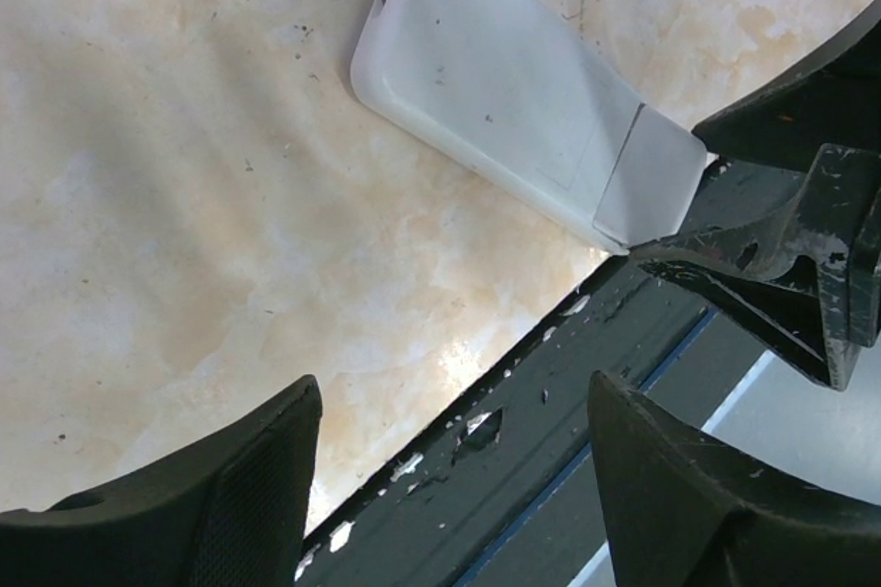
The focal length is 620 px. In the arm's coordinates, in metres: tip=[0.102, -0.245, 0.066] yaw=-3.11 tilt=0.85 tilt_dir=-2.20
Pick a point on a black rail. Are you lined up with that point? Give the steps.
Black rail: pixel (528, 450)
Spot straight below the gripper: (355, 335)
Offset right in the image ≈ 0.076 m
Offset up in the image ≈ -0.061 m
Image right, in the arm's axes = (cos(yaw), sin(yaw)) = (cos(-3.11), sin(-3.11)) = (-1.000, -0.032)
Image up, in the arm's axes = (-sin(yaw), cos(yaw)) = (0.032, -1.000)
Move = offset right * image right + offset up * image up = 0.076 * (-1.000, -0.032) + (-0.061) * (0.032, -1.000) = (-0.078, 0.059) m
Target = tip + move = (0.102, -0.245) + (-0.078, 0.059) = (0.024, -0.186) m
Distance to move = sqrt((-0.078)^2 + 0.059^2) = 0.098 m
Lined up (within 0.02 m)? 0.098 >= 0.02, so no
